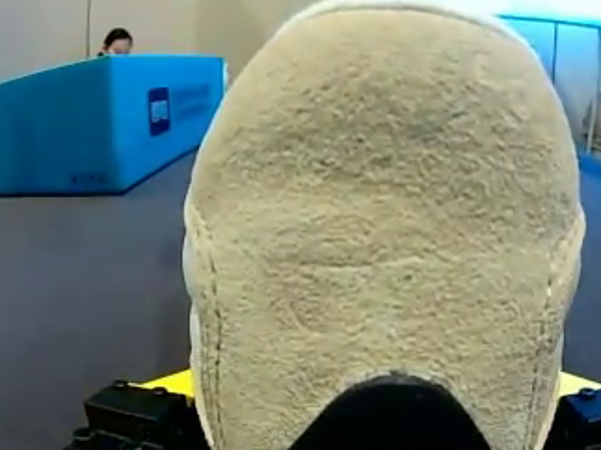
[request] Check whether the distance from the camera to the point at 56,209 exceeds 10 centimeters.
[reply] yes
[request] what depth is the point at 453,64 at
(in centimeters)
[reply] 5.1 centimeters
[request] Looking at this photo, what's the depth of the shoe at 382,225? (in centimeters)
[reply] 5.8 centimeters
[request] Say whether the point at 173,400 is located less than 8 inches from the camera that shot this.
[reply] yes
